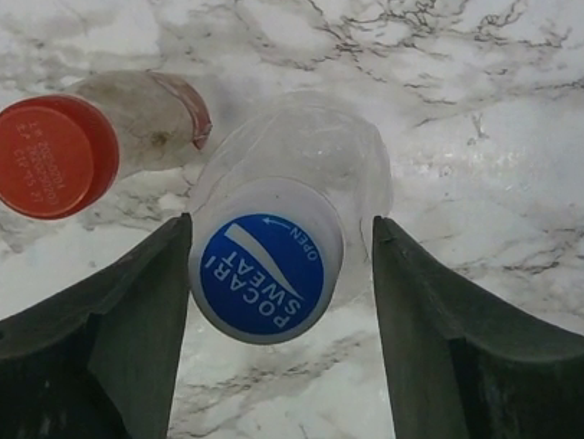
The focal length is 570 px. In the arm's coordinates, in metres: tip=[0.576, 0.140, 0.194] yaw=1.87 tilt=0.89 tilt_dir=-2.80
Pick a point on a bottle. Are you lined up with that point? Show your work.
Bottle: at (58, 150)
Where the gripper would land if lowered vertically: (284, 231)
Offset right in the image ≈ -0.073 m
Offset up in the image ≈ 0.024 m
Image right, in the arm's axes = (cos(yaw), sin(yaw)) = (cos(1.87), sin(1.87)) = (-0.295, 0.956)
Image up, in the arm's axes = (-sin(yaw), cos(yaw)) = (-0.956, -0.295)
Move = offset right × image right + offset up × image up = -0.073 × (-0.295, 0.956) + 0.024 × (-0.956, -0.295) = (-0.001, -0.077) m
New position = tip + move = (0.576, 0.140) + (-0.001, -0.077) = (0.575, 0.063) m
Length of the move = √((-0.001)² + (-0.077)²) = 0.077 m
Lined up (within 0.02 m)? 0.077 ≥ 0.02, so no
